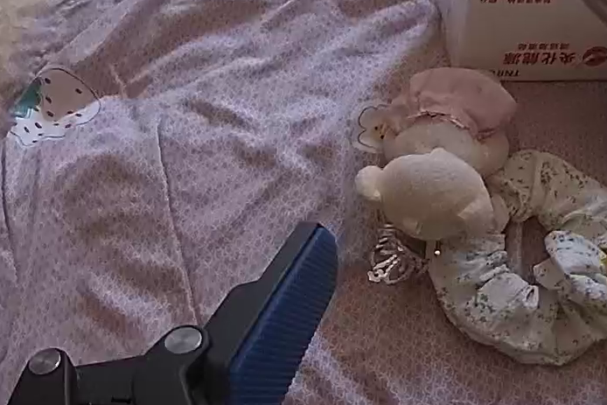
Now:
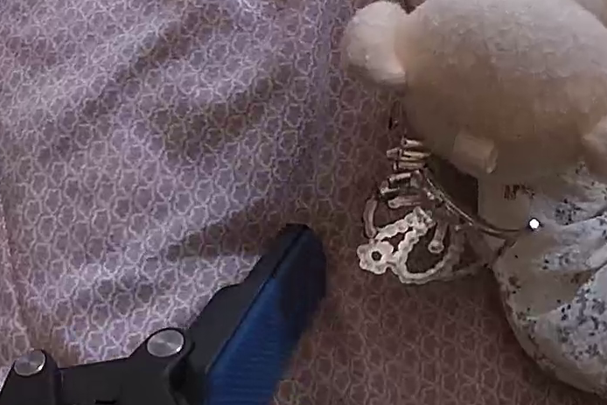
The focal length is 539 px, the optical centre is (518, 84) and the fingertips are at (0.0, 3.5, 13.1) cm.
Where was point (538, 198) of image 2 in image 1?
[457, 251]
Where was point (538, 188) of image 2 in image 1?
[456, 246]
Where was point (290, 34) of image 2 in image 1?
[329, 181]
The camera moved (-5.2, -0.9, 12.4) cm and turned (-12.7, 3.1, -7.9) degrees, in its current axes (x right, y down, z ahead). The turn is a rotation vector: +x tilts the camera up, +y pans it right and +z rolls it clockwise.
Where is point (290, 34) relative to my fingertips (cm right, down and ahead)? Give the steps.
In image 1: (329, 181)
Lens distortion: too large to triangulate
Estimated depth ≈ 11.5 cm
Right of the camera ≈ -5.2 cm
Down from the camera ≈ -1.1 cm
Offset = (right, down, depth) − fingertips = (-5.2, -1.1, 11.5) − (0.0, 3.5, 13.1) = (-5.2, -4.6, -1.6) cm
Is that point where the fingertips would close? no
